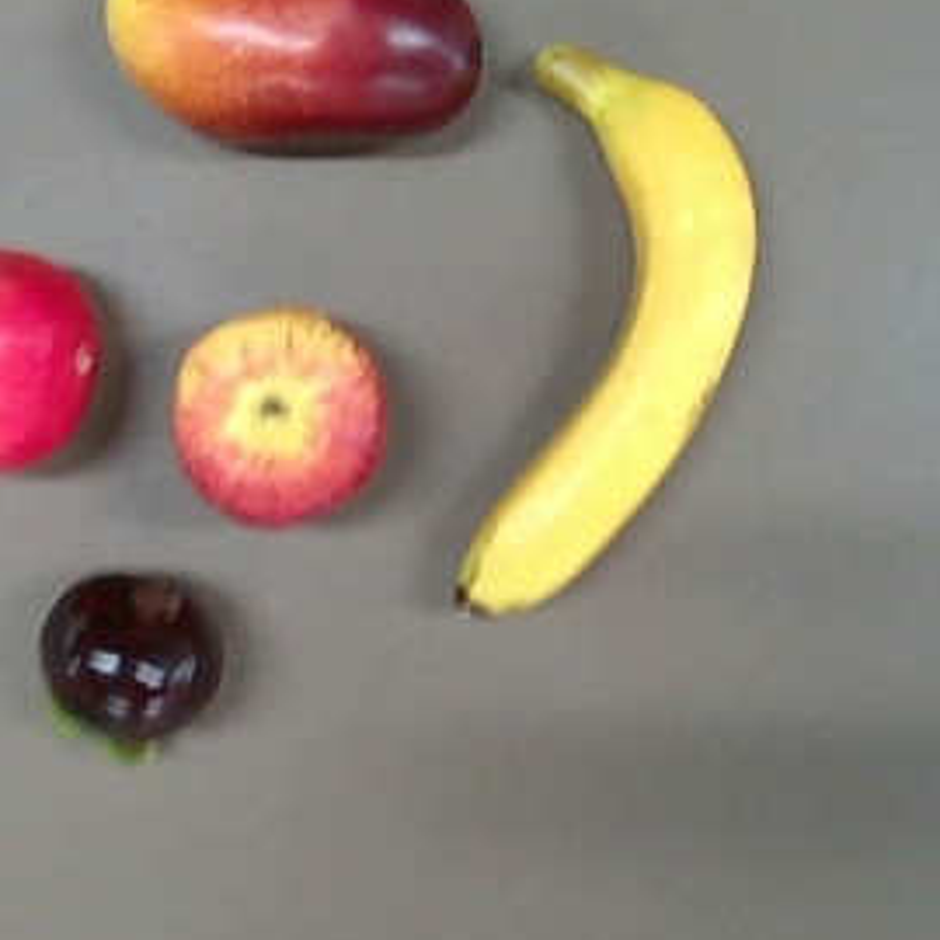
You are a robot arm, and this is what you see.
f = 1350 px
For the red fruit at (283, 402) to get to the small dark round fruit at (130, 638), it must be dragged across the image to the left.
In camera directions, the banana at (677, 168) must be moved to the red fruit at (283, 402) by 13 cm to the left, 8 cm down and 2 cm back.
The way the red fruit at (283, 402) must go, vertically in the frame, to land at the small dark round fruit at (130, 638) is down.
